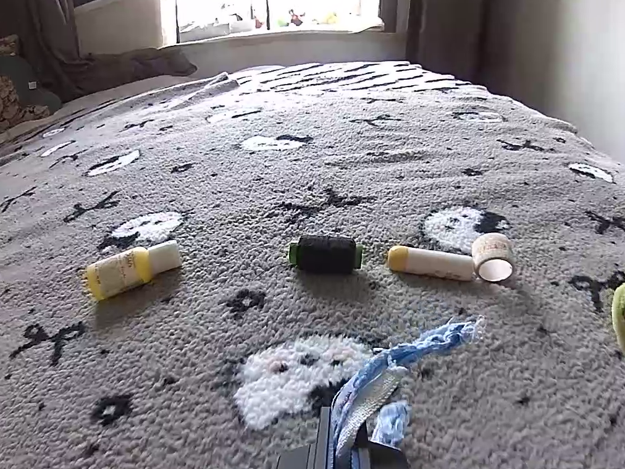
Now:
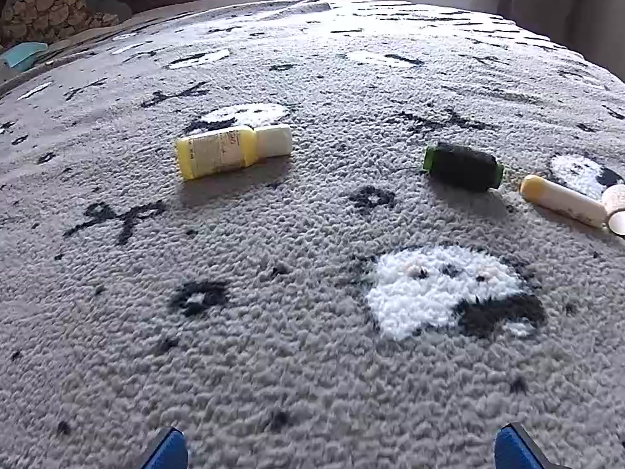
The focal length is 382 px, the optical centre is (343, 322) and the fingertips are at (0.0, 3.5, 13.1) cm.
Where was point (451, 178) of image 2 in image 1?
[314, 268]
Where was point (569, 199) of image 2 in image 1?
[434, 262]
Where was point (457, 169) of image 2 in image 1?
[318, 260]
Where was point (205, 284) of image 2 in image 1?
[115, 398]
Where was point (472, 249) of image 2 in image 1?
[330, 335]
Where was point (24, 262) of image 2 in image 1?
out of view
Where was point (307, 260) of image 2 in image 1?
[189, 369]
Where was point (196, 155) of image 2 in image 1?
[102, 280]
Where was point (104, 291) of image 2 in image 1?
[44, 407]
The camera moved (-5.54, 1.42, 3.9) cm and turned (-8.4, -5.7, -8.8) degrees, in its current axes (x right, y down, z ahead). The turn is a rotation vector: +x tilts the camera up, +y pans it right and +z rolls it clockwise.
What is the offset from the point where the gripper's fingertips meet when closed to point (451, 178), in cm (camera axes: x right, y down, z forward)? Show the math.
In image 1: (314, 268)
Lens distortion: too large to triangulate
Depth by eye ≈ 23.5 cm
Right of the camera ≈ 7.2 cm
Down from the camera ≈ -9.6 cm
From the fingertips = (right, down, depth) - fingertips = (7.2, -9.6, 23.5) - (0.0, 3.5, 13.1) = (7.2, -13.1, 10.4) cm
Would closing now pinch that exact spot? no
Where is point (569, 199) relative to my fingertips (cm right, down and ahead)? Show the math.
In image 1: (434, 262)
Lens distortion: too large to triangulate
Depth by eye ≈ 22.8 cm
Right of the camera ≈ 16.2 cm
Down from the camera ≈ -8.8 cm
From the fingertips = (right, down, depth) - fingertips = (16.2, -8.8, 22.8) - (0.0, 3.5, 13.1) = (16.2, -12.3, 9.7) cm
Would closing now pinch that exact spot? no
